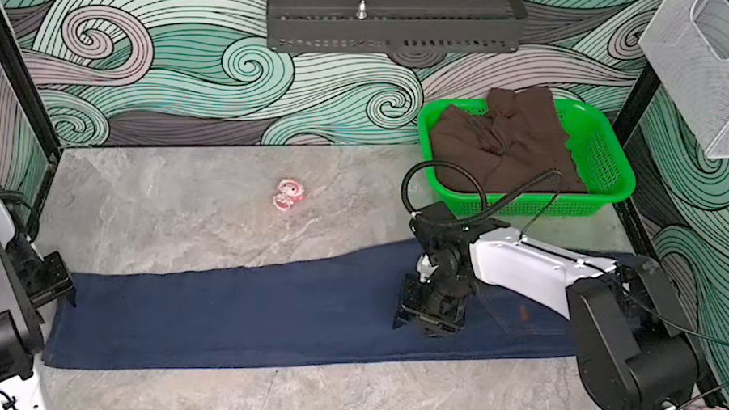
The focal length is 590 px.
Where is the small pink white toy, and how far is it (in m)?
(289, 191), 1.134 m
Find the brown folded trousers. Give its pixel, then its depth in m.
(510, 146), 1.157 m
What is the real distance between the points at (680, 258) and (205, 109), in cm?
96.2
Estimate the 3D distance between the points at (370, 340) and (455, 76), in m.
0.56
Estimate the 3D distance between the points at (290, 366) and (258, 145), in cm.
53.0
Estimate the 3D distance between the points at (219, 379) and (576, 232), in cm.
71.2
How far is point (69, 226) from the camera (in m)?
1.11
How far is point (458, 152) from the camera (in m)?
1.15
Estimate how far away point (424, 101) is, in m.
1.22
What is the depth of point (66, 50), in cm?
111.4
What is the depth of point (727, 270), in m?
0.96
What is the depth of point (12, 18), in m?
1.06
